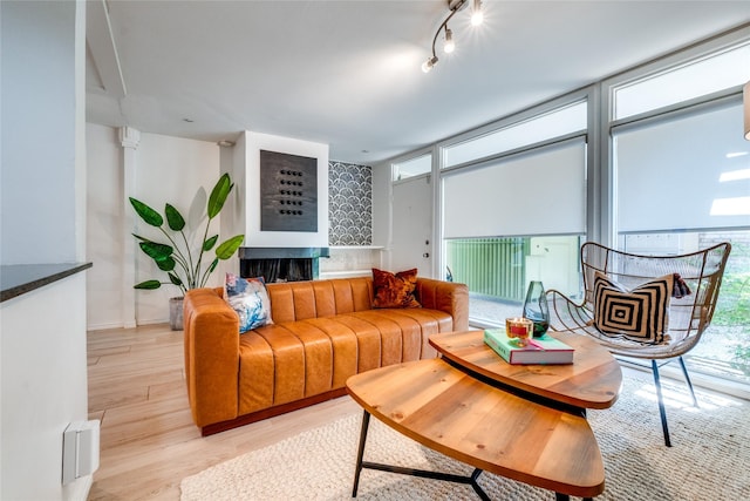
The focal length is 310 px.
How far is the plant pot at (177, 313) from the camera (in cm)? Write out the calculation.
Opposite edges: (176, 296), (176, 330)
True span ≈ 40.2 cm
Span in pixels = 330 − 296 = 34 px
Distance = focal length × true span ÷ span in pixels = 310 × 40.2 ÷ 34 = 366.5 cm
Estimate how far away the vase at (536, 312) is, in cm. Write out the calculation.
Opposite edges: (536, 280), (536, 337)
True span ≈ 27.3 cm
Span in pixels = 337 − 280 = 57 px
Distance = focal length × true span ÷ span in pixels = 310 × 27.3 ÷ 57 = 148.5 cm
